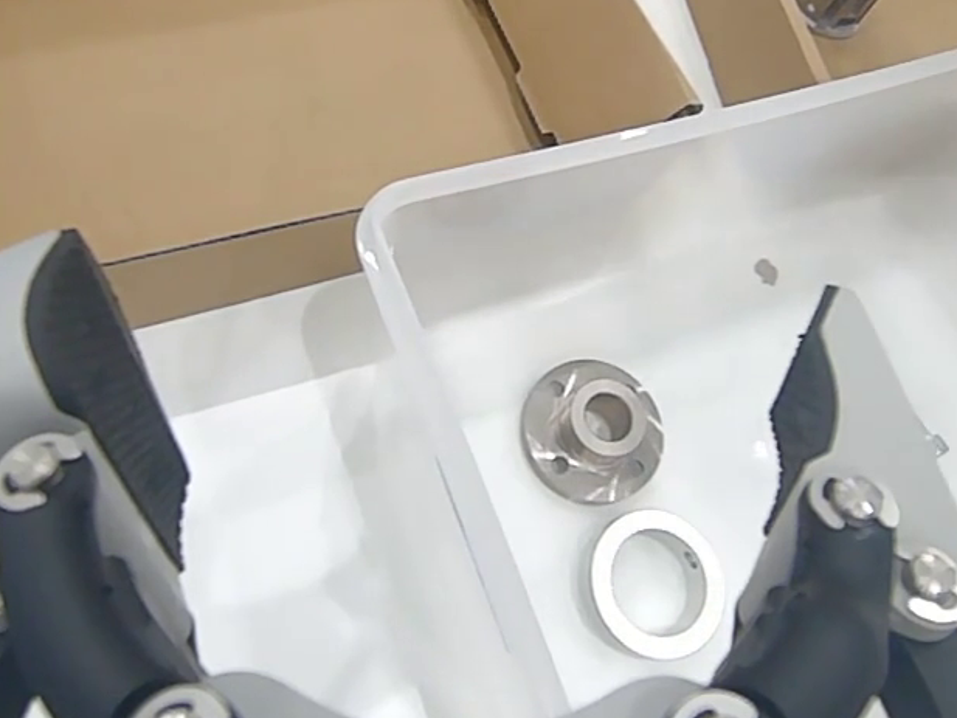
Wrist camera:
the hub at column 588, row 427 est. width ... 57 mm.
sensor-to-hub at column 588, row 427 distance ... 293 mm.
